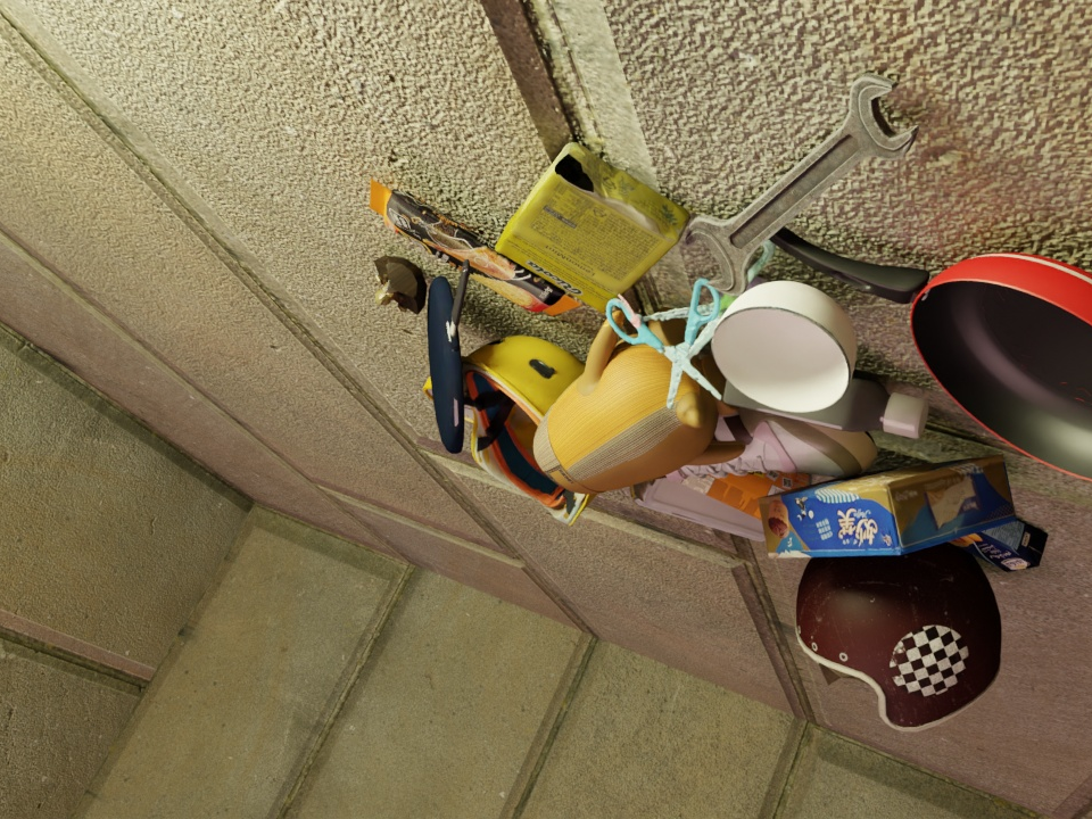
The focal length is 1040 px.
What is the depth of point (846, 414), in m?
0.93
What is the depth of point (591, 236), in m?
0.87
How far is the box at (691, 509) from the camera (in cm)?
133.7
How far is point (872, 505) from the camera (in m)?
1.01
